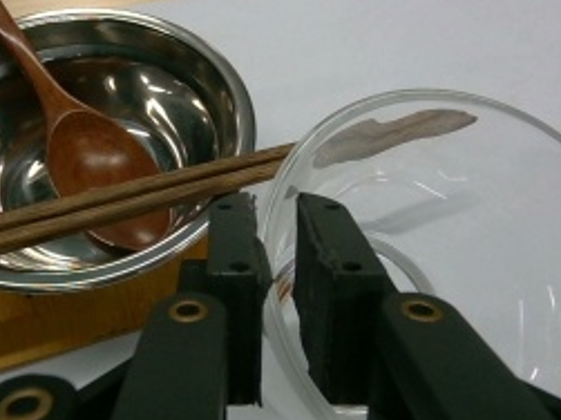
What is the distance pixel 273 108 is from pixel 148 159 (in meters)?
0.082

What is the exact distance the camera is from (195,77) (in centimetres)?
20.8

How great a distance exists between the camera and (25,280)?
5.43 inches

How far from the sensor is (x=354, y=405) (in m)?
0.084

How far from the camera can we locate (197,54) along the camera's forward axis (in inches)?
8.01

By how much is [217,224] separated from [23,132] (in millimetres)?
156

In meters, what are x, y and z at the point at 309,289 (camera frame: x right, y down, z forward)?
(0.005, 0.015, 0.092)

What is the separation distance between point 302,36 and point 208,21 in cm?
5.8

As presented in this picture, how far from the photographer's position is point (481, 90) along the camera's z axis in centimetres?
28.8

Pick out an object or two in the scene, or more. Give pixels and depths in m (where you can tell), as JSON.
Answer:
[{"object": "chopsticks", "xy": [18, 226], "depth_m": 0.141}, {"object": "wooden spoon", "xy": [61, 132], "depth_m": 0.192}, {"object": "clear tumbler", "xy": [477, 266]}]

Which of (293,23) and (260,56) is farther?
(293,23)

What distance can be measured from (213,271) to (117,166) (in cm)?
13.4

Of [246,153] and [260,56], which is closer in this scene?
[246,153]

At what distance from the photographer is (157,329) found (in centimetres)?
6.6

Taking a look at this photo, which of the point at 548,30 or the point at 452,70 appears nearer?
the point at 452,70

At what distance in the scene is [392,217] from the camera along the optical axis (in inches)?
7.44

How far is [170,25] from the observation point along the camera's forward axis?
208mm

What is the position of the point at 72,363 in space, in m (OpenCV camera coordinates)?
(-0.078, 0.057, 0.175)
